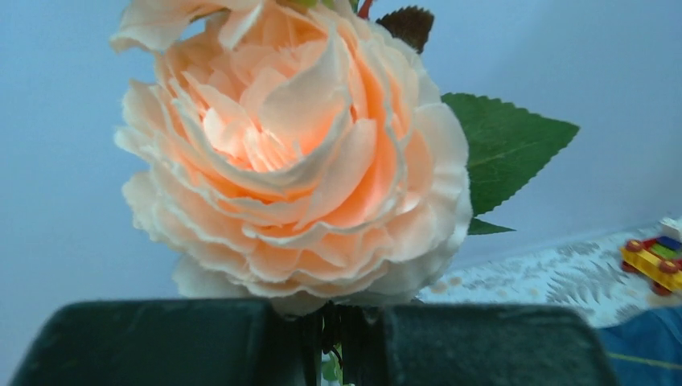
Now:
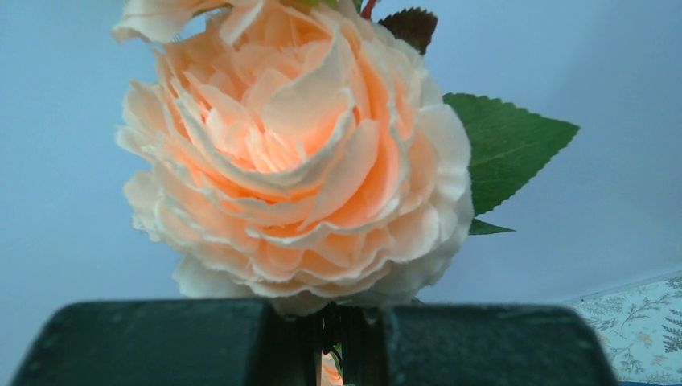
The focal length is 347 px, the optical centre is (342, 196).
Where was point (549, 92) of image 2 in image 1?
[495, 67]
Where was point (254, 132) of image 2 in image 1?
moved
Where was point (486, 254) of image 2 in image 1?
hidden
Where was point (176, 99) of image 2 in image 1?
moved
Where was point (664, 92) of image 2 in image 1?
[583, 84]
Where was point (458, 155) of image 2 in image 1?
moved
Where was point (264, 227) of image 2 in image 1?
moved
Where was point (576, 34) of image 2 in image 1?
[526, 15]
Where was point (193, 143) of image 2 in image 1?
moved
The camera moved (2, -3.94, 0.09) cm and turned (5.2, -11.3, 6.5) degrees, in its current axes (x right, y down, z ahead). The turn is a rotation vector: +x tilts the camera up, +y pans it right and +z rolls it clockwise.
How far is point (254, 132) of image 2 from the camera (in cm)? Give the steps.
Match in image 1: it moved, so can't triangulate
Depth ≈ 6.8 cm
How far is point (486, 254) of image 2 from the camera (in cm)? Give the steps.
Match in image 1: hidden, so can't triangulate
Depth ≈ 70.6 cm
